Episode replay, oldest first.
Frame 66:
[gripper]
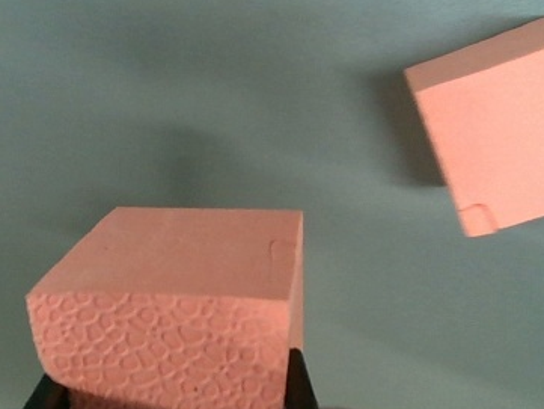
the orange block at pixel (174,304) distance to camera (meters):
0.124
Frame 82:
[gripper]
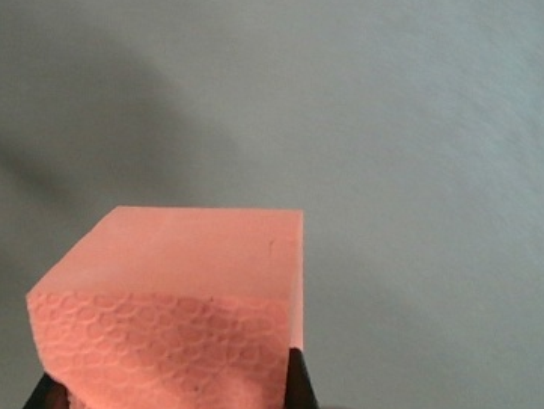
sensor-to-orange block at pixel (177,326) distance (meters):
0.127
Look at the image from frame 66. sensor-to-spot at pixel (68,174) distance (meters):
0.299
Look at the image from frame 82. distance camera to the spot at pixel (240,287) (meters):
0.131
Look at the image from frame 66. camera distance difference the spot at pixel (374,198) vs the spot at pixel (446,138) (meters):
0.068
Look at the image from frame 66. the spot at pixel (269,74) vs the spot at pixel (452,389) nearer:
spot at pixel (269,74)
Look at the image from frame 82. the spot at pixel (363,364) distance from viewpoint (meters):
0.317
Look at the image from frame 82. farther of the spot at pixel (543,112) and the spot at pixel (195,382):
spot at pixel (543,112)
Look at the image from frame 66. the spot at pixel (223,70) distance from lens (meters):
0.270
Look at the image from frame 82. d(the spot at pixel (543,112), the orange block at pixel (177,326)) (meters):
0.215
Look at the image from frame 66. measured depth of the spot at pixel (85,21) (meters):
0.271
